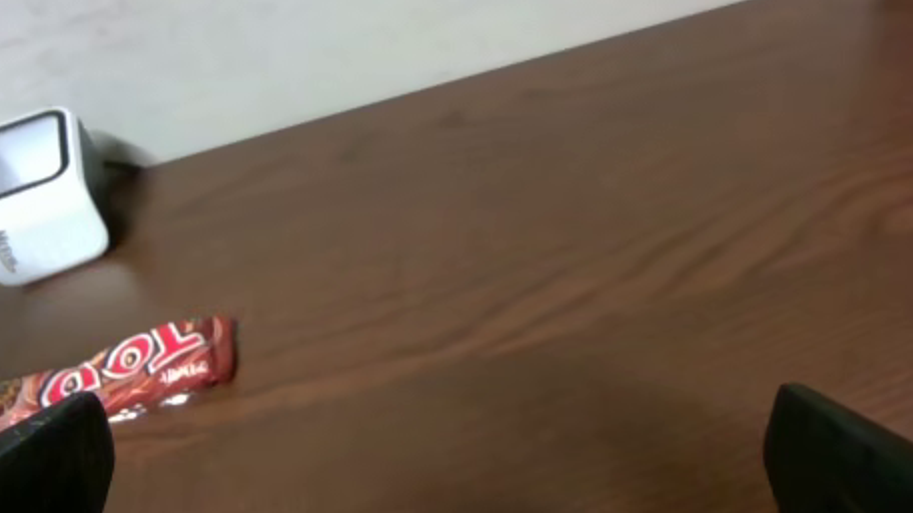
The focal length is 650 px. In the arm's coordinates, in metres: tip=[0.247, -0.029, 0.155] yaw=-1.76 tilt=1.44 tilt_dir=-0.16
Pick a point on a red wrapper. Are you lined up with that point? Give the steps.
Red wrapper: at (171, 359)
Spot straight below the gripper: below the image
Offset right in the image: about -0.171 m
Offset up in the image: about 0.183 m
Image right, in the arm's axes = (cos(yaw), sin(yaw)) = (cos(-1.76), sin(-1.76)) = (-0.188, -0.982)
Image up, in the arm's axes = (-sin(yaw), cos(yaw)) = (0.982, -0.188)
Move = offset right * image right + offset up * image up = -0.171 * (-0.188, -0.982) + 0.183 * (0.982, -0.188) = (0.212, 0.134) m
Goal = tip + move = (0.247, -0.029) + (0.212, 0.134) = (0.459, 0.105) m
Distance to move = sqrt(0.212^2 + 0.134^2) = 0.251 m
Lined up (within 0.02 m)? 0.251 >= 0.02, so no
